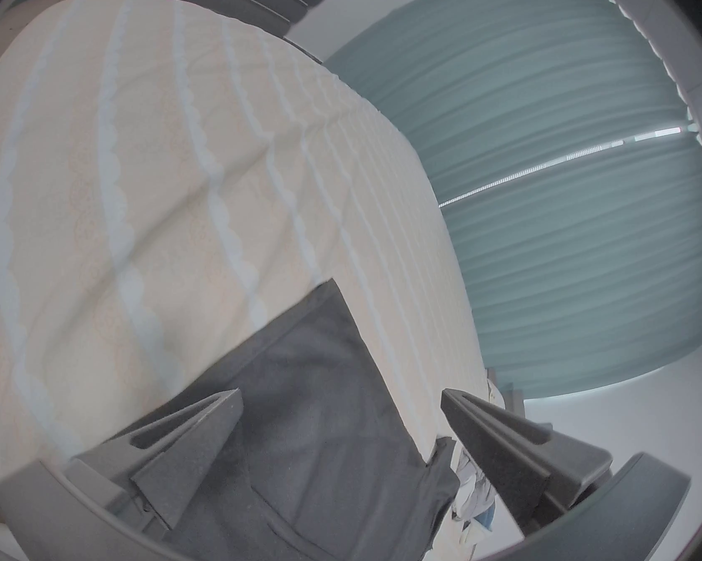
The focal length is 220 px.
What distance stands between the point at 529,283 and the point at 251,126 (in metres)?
1.642

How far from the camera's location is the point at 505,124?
1.024 m

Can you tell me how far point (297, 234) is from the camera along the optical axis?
0.210m

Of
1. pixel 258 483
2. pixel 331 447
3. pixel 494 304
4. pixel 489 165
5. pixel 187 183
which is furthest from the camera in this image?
pixel 494 304

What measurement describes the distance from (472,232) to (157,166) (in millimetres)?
1557

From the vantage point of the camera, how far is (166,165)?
0.115 meters

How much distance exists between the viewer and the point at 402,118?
4.447ft

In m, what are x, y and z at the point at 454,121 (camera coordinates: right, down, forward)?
(0.700, -1.062, 1.186)

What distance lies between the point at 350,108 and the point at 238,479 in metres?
0.649

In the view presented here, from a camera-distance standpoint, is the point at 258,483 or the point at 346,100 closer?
the point at 258,483

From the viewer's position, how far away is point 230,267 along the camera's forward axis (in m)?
0.147

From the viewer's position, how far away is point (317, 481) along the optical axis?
0.436 feet

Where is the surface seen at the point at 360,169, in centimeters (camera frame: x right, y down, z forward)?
(1.9, -20.7, 38.0)

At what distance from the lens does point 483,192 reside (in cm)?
122.9

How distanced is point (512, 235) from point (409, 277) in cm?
123.8

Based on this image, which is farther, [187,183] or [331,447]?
[331,447]

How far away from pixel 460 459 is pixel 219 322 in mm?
724

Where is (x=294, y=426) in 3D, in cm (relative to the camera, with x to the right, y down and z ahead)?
(-4.3, 11.3, 14.4)

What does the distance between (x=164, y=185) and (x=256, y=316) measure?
0.388 ft

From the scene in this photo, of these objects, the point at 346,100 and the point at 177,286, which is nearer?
the point at 177,286

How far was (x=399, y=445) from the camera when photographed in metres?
0.231

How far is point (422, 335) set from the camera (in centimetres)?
40.9

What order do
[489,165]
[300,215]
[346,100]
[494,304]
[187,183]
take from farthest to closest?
[494,304] > [489,165] > [346,100] > [300,215] > [187,183]
